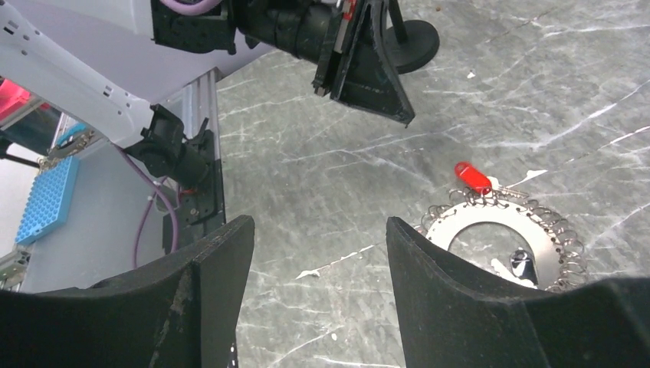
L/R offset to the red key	17 cm right
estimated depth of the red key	40 cm
